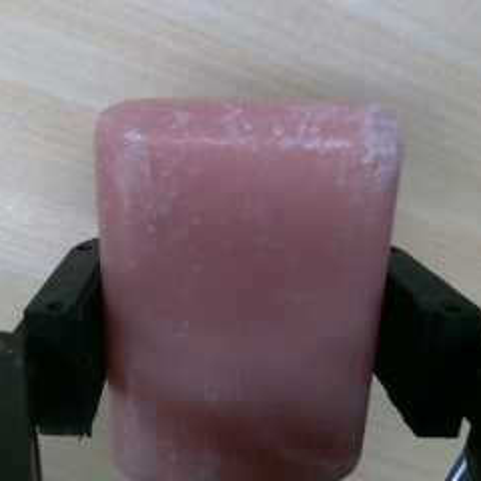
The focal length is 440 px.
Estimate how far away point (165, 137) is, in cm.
6.8
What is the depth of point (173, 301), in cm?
7.5
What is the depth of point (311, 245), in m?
0.07
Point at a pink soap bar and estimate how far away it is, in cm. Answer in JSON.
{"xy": [247, 185], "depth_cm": 6.9}
